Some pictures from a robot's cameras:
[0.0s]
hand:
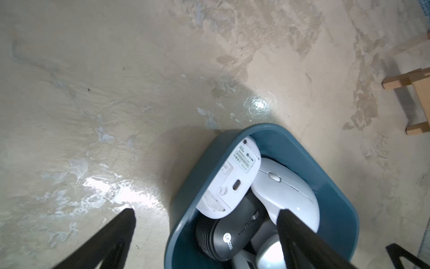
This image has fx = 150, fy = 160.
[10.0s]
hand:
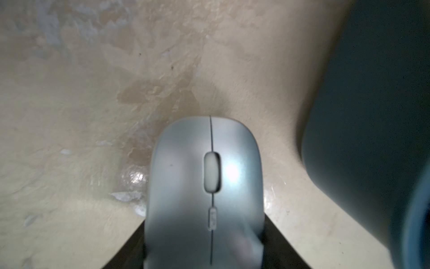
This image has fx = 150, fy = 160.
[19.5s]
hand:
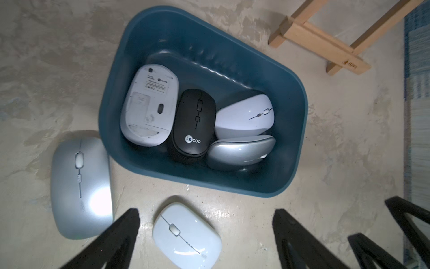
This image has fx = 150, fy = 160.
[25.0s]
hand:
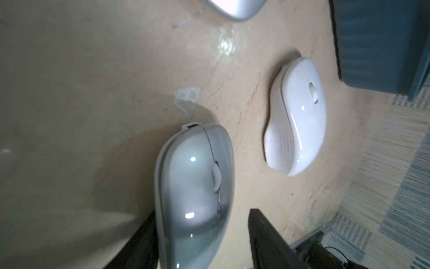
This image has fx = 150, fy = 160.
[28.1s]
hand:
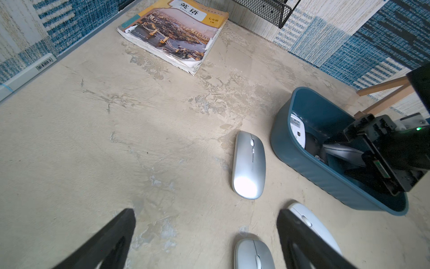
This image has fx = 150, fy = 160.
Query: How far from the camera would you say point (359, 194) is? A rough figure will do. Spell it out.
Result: twenty-four centimetres
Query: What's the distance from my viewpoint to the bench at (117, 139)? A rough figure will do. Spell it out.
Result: twenty-two centimetres
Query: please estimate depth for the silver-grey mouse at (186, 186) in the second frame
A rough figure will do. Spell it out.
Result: seven centimetres
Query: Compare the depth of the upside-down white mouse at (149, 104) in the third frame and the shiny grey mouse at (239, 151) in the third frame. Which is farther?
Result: the shiny grey mouse
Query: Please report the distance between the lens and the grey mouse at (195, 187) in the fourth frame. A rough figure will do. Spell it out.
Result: seven centimetres
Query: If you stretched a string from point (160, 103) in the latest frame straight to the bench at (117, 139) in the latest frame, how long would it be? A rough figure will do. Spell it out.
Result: nine centimetres
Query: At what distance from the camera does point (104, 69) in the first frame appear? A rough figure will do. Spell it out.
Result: fourteen centimetres
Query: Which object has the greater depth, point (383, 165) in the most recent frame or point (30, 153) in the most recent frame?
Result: point (383, 165) in the most recent frame
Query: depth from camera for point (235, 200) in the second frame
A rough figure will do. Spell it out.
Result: seven centimetres
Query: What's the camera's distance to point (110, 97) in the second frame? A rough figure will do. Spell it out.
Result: nine centimetres
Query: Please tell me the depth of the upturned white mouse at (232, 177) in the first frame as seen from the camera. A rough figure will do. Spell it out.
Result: sixteen centimetres
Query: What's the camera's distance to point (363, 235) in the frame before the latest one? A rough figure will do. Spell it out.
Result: fifty-four centimetres
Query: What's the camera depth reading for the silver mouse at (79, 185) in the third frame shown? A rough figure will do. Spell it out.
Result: sixteen centimetres
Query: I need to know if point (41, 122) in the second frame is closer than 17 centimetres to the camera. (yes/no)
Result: yes
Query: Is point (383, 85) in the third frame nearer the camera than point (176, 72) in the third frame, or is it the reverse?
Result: point (176, 72) in the third frame
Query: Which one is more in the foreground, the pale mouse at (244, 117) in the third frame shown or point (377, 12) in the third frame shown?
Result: the pale mouse at (244, 117) in the third frame shown
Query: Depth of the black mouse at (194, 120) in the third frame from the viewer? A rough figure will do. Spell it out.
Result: twenty centimetres
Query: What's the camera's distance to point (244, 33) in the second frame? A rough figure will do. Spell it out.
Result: nine centimetres
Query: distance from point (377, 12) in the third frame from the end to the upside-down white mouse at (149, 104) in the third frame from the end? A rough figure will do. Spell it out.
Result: sixty centimetres
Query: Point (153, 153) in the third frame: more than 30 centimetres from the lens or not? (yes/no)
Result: no
